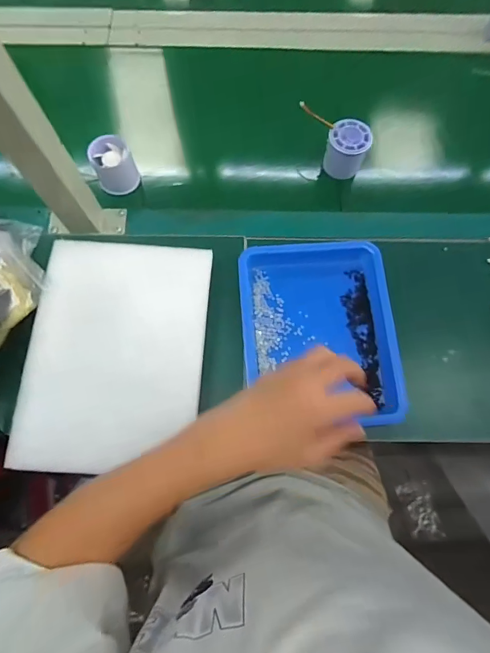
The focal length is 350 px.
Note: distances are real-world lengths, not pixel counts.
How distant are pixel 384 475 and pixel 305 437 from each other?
3.327ft

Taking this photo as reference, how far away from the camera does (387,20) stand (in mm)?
637

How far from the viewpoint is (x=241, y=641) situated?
21.2 cm

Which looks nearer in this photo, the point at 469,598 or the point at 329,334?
the point at 329,334

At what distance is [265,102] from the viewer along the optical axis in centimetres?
66.5

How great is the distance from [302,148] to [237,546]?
0.677 metres

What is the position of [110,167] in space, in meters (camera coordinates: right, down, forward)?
(-0.175, -0.208, 0.463)

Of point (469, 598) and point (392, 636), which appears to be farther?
point (469, 598)

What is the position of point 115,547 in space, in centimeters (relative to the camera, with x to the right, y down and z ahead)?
(-9.8, 16.7, 26.9)

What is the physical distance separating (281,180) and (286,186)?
0.012m

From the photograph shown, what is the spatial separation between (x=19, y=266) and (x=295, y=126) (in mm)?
547

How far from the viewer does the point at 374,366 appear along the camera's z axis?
41.8cm

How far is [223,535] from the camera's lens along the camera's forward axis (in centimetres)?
37.7

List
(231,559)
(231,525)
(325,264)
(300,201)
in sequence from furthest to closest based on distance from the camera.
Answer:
(300,201) > (325,264) > (231,525) > (231,559)

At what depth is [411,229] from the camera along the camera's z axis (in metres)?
0.504

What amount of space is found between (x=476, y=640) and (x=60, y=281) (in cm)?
48.0

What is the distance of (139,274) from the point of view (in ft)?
1.396

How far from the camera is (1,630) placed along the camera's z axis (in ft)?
0.755

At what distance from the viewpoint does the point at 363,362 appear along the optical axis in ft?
1.378

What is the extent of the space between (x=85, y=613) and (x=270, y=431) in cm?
17.2

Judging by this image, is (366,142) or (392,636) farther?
(366,142)

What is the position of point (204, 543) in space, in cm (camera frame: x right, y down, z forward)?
(-4.3, 22.9, 37.5)

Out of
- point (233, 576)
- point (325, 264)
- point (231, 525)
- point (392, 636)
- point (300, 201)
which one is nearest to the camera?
point (392, 636)
